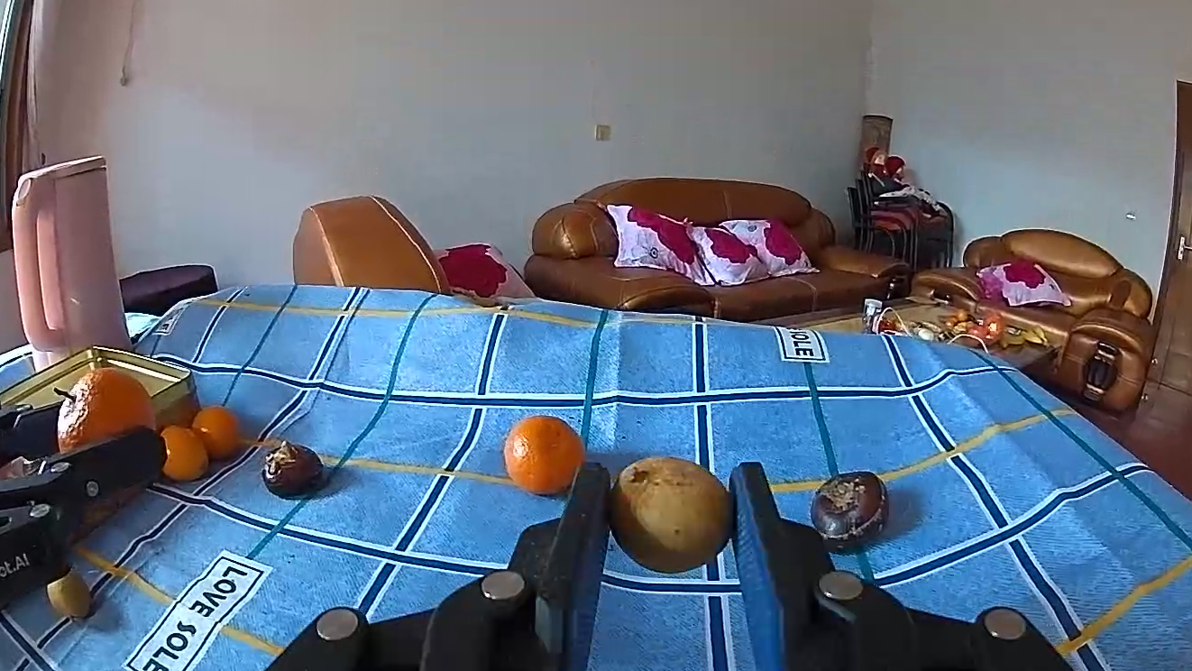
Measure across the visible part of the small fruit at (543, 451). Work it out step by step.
True size ≈ 4.5 cm
Endpoints: (524, 490), (560, 419)
Size in the image = √((560 − 524)² + (490 − 419)²) = 80 px
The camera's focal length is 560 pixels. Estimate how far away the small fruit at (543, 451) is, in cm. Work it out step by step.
Distance from the camera = focal length × true size ÷ size in the image = 560 × 4.5 ÷ 80 = 31.5 cm
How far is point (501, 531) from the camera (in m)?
0.263
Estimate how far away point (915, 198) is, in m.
3.563
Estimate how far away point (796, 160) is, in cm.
379.4
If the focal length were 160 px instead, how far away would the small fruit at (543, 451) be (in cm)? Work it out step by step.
Distance from the camera = focal length × true size ÷ size in the image = 160 × 4.5 ÷ 80 = 9.0 cm
